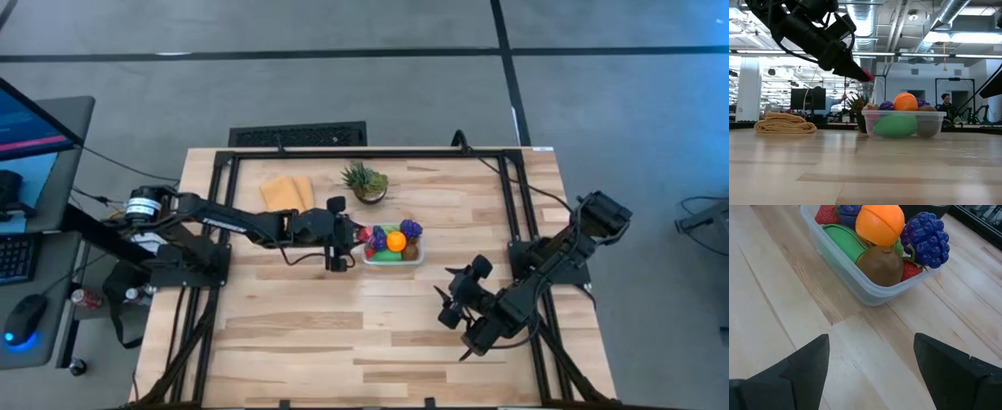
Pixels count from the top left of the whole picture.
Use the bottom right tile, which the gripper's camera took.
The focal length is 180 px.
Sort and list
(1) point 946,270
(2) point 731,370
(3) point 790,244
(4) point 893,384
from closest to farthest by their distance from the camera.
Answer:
1. (2) point 731,370
2. (4) point 893,384
3. (3) point 790,244
4. (1) point 946,270

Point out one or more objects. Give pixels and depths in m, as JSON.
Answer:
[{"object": "brown kiwi", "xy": [879, 265], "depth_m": 0.187}]

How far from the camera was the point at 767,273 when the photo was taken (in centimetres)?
22.2

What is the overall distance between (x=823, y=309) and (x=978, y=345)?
0.651ft

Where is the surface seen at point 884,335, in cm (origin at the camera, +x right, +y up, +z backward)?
(2.2, -3.2, -21.4)

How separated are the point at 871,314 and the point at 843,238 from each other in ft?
0.314

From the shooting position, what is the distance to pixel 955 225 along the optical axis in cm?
42.4

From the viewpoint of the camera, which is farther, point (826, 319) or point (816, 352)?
point (826, 319)

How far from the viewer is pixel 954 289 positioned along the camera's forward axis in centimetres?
29.2

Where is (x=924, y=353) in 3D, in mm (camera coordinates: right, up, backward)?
(29, -23, -94)

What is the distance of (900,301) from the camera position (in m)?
0.250

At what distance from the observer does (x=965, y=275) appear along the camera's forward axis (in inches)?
12.68

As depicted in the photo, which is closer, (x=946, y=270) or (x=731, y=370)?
(x=731, y=370)

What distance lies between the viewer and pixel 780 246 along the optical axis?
0.255 m

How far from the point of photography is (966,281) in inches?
12.29

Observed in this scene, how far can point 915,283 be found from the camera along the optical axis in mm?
202

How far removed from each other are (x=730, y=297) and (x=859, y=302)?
0.480ft
